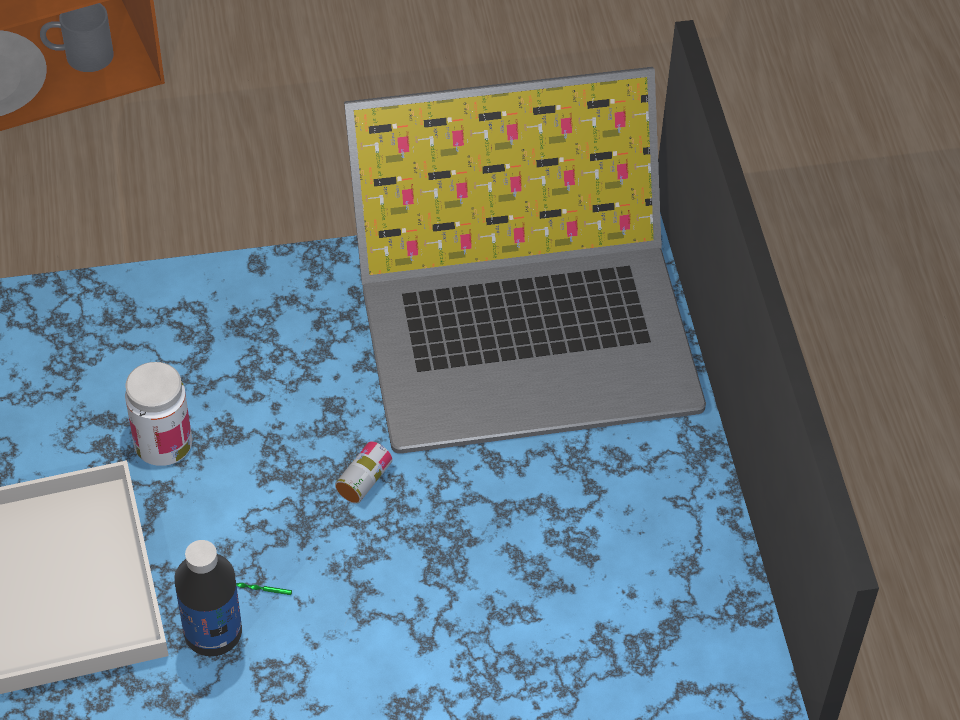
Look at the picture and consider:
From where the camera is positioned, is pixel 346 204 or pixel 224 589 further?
pixel 346 204

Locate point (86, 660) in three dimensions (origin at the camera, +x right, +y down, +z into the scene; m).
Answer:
(-0.389, 0.297, 2.180)

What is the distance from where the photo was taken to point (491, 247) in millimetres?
2501

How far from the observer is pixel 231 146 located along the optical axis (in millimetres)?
3550

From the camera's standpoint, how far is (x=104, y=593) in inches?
88.76

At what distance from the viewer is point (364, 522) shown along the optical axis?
231.6 centimetres

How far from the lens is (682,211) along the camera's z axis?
2462mm

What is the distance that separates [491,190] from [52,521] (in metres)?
0.607

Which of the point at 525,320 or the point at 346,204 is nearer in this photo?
the point at 525,320

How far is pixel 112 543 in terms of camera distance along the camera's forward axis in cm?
229.1

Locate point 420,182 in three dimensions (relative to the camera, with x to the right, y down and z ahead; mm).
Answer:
(-66, -198, 2457)

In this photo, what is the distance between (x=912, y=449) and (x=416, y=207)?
1.070 meters

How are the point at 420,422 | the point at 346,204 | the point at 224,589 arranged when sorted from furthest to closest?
the point at 346,204 > the point at 420,422 > the point at 224,589

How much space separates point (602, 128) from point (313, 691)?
2.349 feet

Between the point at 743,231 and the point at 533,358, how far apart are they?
334mm

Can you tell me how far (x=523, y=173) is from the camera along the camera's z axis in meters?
2.472

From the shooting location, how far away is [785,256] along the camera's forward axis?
11.263ft
